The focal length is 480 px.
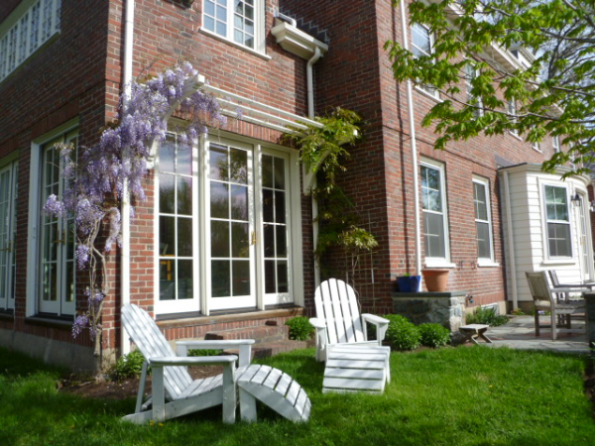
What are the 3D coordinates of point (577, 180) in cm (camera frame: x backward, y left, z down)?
(-1245, -729, -110)

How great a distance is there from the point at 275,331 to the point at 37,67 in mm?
5164

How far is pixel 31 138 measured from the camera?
6.80m

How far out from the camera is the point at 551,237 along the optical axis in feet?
36.9

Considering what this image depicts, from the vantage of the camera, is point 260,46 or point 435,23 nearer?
point 435,23

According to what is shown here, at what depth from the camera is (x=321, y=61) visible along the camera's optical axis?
8.34 meters

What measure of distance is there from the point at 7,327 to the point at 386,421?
608 cm

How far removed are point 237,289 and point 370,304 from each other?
2112mm

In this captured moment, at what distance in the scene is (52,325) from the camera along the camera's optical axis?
5840 mm

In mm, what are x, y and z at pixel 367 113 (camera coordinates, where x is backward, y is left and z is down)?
(-7656, -1119, -1754)

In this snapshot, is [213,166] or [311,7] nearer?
[213,166]

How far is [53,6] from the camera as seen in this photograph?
693 centimetres

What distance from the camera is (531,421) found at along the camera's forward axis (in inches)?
133

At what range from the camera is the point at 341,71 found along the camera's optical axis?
8.05 m

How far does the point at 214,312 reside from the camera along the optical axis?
6.17m

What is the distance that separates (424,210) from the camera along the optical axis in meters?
8.42

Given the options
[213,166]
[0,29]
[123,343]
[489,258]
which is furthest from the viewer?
[489,258]

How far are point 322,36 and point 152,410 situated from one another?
6.98 m

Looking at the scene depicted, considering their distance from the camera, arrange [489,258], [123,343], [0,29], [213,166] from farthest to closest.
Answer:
[489,258]
[0,29]
[213,166]
[123,343]

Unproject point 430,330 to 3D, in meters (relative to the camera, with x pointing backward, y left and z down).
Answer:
(-6.41, -1.79, 1.44)

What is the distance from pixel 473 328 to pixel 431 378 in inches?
81.3

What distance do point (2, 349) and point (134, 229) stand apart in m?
3.37
